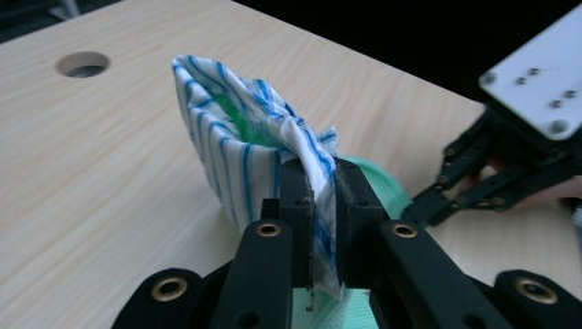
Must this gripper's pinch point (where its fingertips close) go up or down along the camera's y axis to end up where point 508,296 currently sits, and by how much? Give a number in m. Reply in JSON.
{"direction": "down", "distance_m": 0.017}

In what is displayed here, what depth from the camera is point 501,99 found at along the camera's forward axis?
7.10 inches

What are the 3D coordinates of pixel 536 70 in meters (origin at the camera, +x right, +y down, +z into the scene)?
(0.144, -0.055, 0.174)

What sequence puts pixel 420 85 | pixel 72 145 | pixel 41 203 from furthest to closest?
1. pixel 420 85
2. pixel 72 145
3. pixel 41 203

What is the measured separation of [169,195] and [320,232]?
179 millimetres

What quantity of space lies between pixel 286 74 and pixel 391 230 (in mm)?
322

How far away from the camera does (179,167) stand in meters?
0.252

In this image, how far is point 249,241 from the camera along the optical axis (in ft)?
0.220

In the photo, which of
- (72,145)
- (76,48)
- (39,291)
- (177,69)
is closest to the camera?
(177,69)

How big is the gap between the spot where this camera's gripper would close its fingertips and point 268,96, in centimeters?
4.4

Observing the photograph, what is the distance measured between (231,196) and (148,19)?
1.162 feet

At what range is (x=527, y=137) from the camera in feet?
0.610

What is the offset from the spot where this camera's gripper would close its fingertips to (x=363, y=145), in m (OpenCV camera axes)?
(0.065, -0.027, 0.196)

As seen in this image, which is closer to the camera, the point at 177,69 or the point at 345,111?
the point at 177,69

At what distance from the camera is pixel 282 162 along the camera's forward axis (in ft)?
0.367

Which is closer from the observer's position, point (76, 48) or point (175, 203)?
point (175, 203)

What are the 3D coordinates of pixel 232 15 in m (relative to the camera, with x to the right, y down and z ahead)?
(-0.085, -0.218, 0.433)

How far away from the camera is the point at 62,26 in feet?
1.150

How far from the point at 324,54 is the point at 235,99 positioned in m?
0.306

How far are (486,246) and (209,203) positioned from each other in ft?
0.786

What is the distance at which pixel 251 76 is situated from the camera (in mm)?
352

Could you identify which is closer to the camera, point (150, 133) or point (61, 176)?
point (61, 176)

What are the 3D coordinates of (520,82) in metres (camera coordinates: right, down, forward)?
(0.137, -0.049, 0.176)

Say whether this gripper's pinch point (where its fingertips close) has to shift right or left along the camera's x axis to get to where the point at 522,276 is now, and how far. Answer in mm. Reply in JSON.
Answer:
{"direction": "right", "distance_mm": 37}

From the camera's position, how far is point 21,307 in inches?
6.79

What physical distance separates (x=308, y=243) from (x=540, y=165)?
0.194 meters

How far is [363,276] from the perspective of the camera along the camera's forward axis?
80 millimetres
